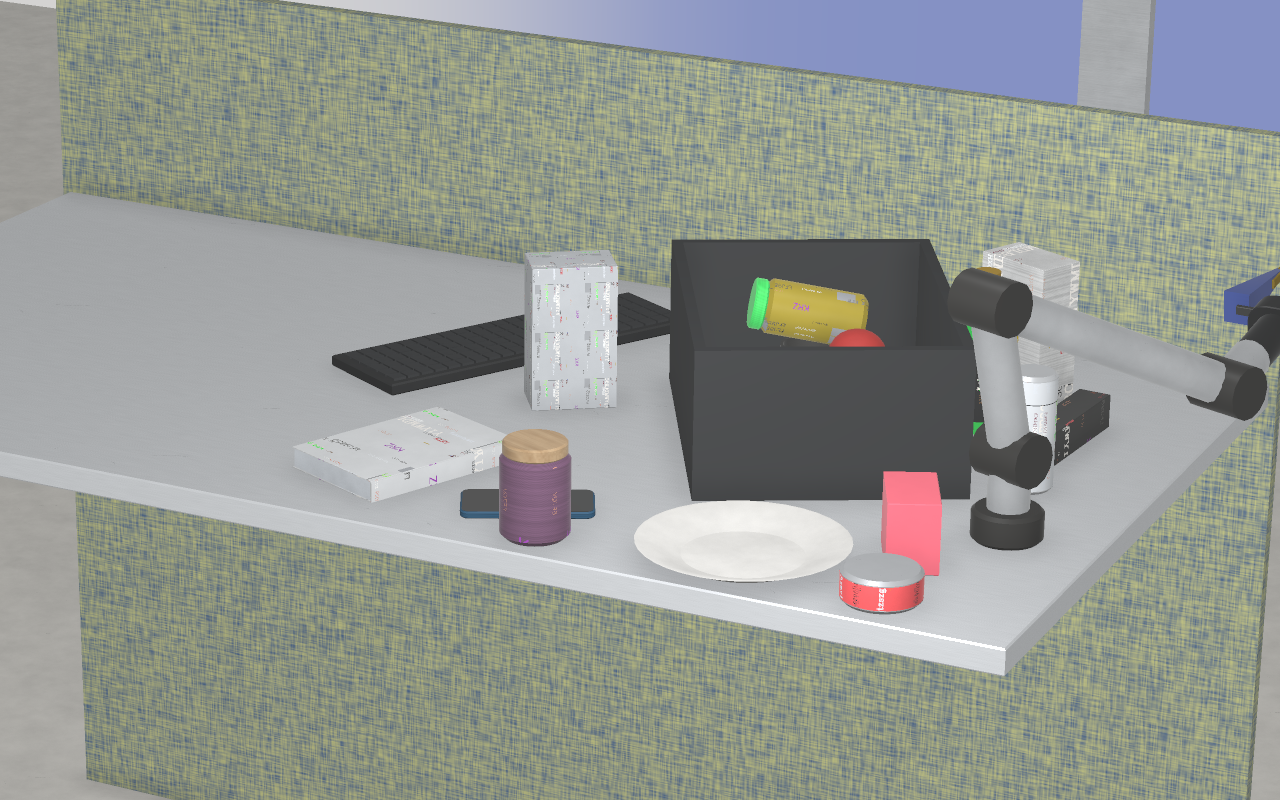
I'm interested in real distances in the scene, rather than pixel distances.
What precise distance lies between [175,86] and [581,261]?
36.63 inches

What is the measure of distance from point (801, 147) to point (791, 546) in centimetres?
83.3

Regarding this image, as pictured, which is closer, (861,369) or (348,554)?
(861,369)

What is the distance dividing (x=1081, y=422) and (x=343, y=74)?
1.183 metres

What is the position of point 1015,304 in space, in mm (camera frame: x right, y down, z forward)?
(379, -96, 3735)

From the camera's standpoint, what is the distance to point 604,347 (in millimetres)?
4215

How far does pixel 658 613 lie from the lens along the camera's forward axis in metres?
4.820

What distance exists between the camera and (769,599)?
3.710 m

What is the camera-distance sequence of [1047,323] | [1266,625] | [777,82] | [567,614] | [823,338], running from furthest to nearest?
[1266,625], [567,614], [777,82], [823,338], [1047,323]

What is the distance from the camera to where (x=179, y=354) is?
439.7cm

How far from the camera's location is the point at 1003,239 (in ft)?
14.587

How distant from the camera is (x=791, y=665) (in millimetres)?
4755

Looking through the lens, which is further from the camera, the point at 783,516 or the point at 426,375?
the point at 426,375

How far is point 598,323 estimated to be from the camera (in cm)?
420.4

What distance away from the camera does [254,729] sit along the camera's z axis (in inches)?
203.57

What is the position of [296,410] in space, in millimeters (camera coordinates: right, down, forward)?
(-391, 12, 4218)

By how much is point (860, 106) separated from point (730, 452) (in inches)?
27.19
